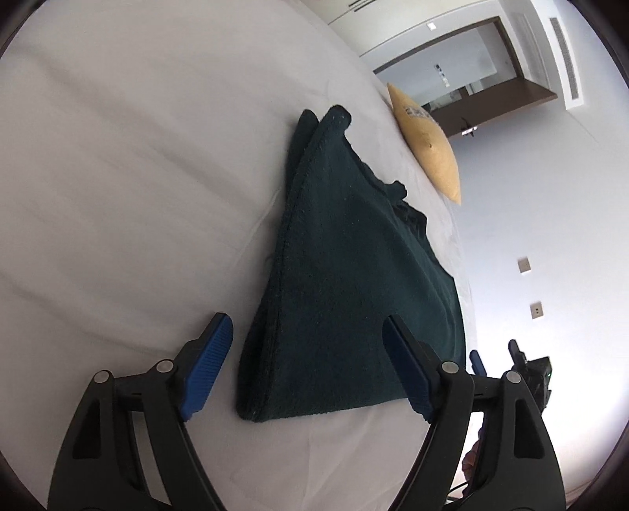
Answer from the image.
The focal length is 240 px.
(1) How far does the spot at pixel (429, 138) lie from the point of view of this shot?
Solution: 70.7 cm.
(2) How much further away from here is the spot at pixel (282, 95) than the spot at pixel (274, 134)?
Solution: 3.4 cm.
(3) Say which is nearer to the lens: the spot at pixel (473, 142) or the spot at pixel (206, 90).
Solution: The spot at pixel (206, 90).
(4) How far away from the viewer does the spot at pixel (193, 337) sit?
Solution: 10.8 cm.
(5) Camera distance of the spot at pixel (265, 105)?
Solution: 21.1 cm.
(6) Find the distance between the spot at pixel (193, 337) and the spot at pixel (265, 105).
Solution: 21.9 cm.
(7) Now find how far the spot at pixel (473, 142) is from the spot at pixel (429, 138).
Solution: 202.7 cm.
